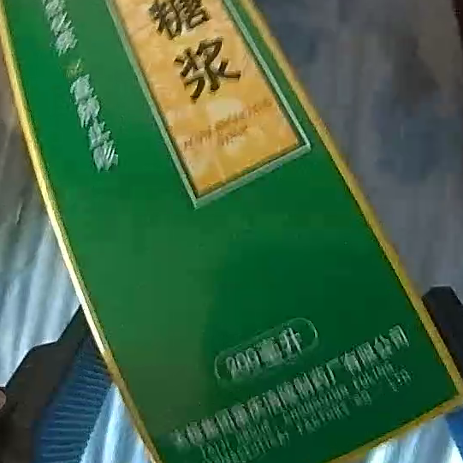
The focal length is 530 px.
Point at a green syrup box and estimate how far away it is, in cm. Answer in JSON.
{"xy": [196, 118], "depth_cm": 10.0}
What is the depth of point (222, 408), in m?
0.085
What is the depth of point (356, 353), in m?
0.085
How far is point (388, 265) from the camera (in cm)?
8.9
